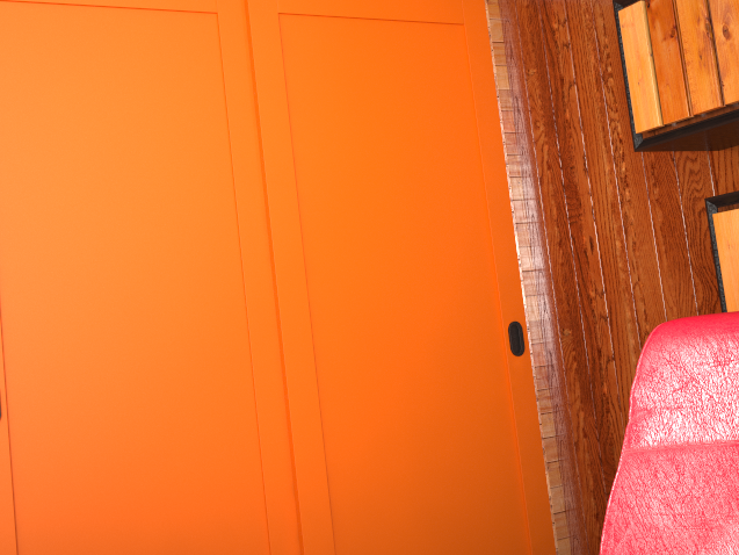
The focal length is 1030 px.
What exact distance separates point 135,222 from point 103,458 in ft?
2.06

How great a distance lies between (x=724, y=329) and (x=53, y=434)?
1.89 meters

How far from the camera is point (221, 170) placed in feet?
9.67

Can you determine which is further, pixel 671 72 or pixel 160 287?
pixel 160 287

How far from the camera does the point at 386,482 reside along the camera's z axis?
3064mm

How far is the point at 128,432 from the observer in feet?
9.02

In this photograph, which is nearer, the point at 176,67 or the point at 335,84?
the point at 176,67

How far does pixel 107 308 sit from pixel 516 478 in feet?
4.57

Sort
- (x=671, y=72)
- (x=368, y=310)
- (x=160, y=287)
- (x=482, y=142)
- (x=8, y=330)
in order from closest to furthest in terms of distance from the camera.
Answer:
1. (x=671, y=72)
2. (x=8, y=330)
3. (x=160, y=287)
4. (x=368, y=310)
5. (x=482, y=142)

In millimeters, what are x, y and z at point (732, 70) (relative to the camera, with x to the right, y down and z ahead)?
(793, -452, 2220)

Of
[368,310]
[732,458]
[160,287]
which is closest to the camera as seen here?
[732,458]

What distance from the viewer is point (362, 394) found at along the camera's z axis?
3.06 metres

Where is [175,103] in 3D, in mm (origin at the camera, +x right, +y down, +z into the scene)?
(-550, -493, 2901)

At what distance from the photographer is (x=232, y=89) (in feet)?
9.77

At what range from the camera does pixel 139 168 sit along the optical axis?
9.29 feet

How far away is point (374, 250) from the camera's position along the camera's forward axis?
3128 mm

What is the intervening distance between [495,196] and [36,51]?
1487 mm

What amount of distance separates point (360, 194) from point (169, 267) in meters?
0.63

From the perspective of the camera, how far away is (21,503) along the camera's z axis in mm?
2604

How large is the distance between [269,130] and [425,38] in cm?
66

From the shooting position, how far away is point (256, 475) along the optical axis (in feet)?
9.54

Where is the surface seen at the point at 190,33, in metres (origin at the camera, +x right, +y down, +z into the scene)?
(-0.52, -0.71, 2.95)

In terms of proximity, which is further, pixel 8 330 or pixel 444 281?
pixel 444 281
